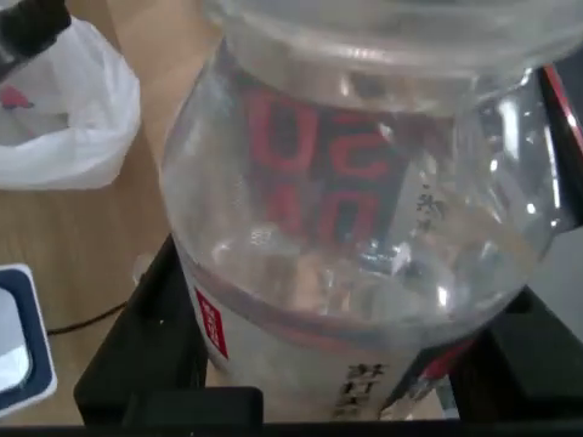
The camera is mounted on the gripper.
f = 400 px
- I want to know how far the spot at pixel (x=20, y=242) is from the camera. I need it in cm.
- 34.2 cm.
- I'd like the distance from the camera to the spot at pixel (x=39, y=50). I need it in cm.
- 31.4 cm.
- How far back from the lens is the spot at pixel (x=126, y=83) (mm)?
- 395 mm.
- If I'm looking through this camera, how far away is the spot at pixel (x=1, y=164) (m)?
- 0.280 m.
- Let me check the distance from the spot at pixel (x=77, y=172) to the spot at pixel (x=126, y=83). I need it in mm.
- 110 mm.
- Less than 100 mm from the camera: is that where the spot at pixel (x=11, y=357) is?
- No.
